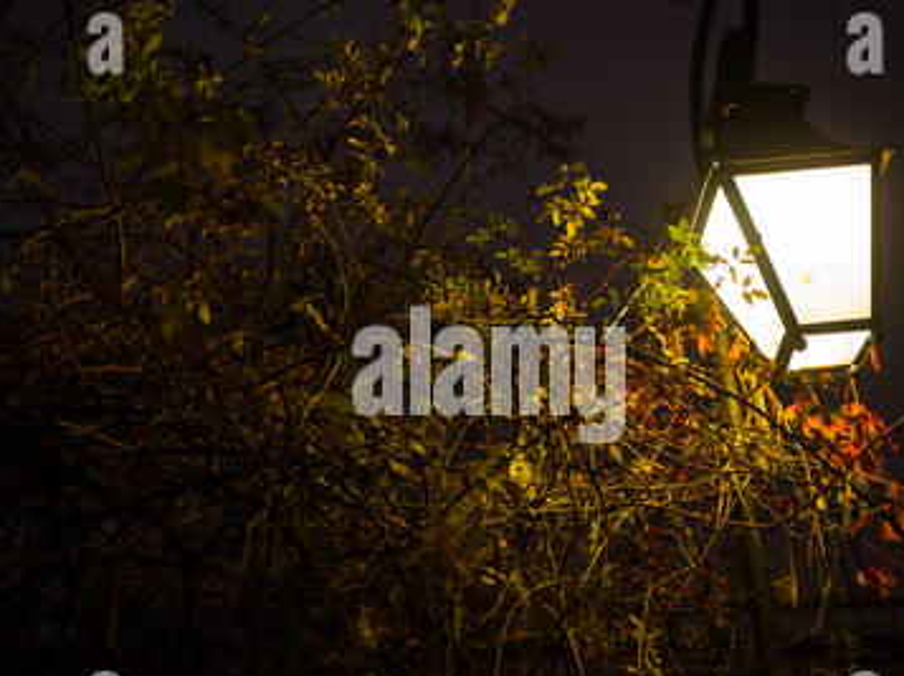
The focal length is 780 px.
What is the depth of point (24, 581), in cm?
126.1
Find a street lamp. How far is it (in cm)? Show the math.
Location: (786, 219)
Edges: (748, 3), (829, 368)
Span in the image = √((829 - 748)² + (368 - 3)²) = 374 px
Physical span ≈ 80.0 cm
Depth = focal length · physical span / span in the image = 780 · 80.0 / 374 = 166.8 cm
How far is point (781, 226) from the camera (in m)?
1.676
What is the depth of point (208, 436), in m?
1.387
